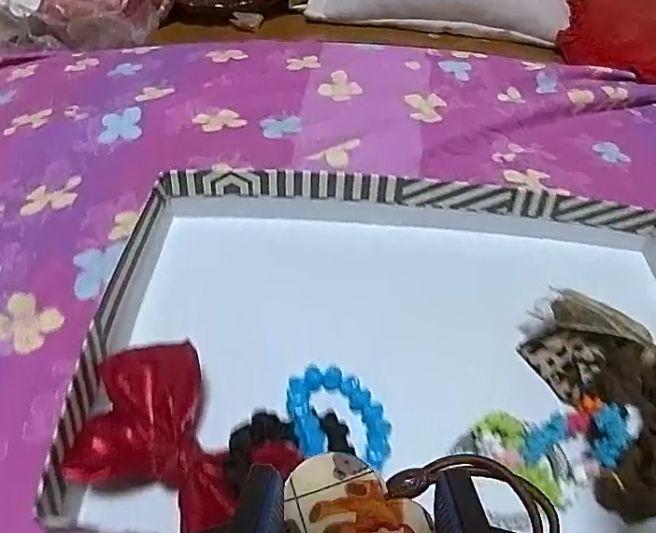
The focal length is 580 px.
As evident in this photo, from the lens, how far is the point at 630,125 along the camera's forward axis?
0.530 meters

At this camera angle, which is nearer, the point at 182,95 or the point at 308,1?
the point at 182,95

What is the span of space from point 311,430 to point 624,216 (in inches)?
10.08

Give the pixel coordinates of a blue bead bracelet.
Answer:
(335, 411)

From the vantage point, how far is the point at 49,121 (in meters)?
0.486

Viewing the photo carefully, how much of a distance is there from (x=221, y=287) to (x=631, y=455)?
230 mm

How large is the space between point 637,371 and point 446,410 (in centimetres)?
9.8

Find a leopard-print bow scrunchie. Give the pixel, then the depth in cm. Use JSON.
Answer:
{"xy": [634, 383], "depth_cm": 24.3}

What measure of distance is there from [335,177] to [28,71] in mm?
479

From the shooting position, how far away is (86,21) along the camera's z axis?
2.288 ft

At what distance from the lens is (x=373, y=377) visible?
0.276 meters

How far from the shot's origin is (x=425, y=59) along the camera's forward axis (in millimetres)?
583

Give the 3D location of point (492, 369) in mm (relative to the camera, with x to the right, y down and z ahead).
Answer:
(84, 51, 282)

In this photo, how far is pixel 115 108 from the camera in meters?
0.498

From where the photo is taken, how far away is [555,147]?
1.552 feet

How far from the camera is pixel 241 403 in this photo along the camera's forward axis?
262 millimetres

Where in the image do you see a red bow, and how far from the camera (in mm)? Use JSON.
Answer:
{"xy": [144, 434], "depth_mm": 224}

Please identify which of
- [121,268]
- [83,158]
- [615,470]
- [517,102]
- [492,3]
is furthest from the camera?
[492,3]

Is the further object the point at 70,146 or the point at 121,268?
the point at 70,146

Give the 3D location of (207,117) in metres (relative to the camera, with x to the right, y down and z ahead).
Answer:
(-0.103, -0.131, 0.481)

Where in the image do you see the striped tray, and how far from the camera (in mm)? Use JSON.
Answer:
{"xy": [410, 191], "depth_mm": 348}
